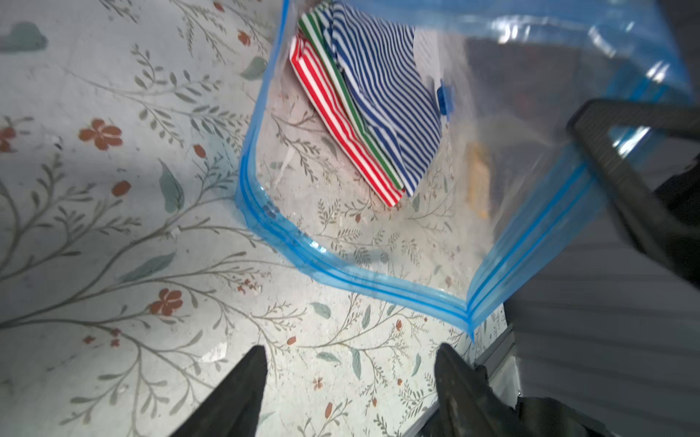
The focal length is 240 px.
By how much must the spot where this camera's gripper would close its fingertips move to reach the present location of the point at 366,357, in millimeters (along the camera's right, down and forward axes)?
(18, 83, 157)

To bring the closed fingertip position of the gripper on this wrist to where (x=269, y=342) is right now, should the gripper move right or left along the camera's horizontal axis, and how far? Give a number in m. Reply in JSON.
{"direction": "left", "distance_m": 0.061}

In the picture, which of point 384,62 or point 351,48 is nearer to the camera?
point 351,48

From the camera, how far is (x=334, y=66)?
216mm

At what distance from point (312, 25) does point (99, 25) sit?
138 millimetres

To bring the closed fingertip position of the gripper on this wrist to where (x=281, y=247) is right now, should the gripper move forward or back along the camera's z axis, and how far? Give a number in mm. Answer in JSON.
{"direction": "forward", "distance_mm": 108}

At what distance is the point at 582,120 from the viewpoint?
4.45 inches

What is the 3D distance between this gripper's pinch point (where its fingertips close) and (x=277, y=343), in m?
0.118

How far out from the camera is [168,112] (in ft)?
0.529

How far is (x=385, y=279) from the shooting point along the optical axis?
0.953 ft

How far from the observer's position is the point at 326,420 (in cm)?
21.1

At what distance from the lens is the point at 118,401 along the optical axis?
12.9cm

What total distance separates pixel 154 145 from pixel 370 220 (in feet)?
0.667

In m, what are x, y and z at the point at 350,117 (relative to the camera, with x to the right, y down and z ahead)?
(0.001, -0.093, 0.241)

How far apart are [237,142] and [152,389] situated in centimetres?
15.7

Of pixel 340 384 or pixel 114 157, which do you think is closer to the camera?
pixel 114 157

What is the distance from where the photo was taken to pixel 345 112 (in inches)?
9.36

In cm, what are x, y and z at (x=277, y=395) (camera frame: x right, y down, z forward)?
(-5.4, 12.6, 18.6)

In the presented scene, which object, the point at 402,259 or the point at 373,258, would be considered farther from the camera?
the point at 402,259

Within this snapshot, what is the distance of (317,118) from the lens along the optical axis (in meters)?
0.251

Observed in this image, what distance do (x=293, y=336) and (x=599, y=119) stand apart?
225 mm

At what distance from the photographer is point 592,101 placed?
4.35 inches

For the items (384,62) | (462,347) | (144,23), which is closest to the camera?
(144,23)

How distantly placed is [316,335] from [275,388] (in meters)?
0.047

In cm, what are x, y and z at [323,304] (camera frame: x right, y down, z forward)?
(-2.4, 7.4, 22.4)

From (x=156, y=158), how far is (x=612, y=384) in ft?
2.529

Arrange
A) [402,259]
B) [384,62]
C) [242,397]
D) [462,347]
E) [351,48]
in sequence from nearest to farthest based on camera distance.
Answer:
[242,397]
[351,48]
[384,62]
[402,259]
[462,347]
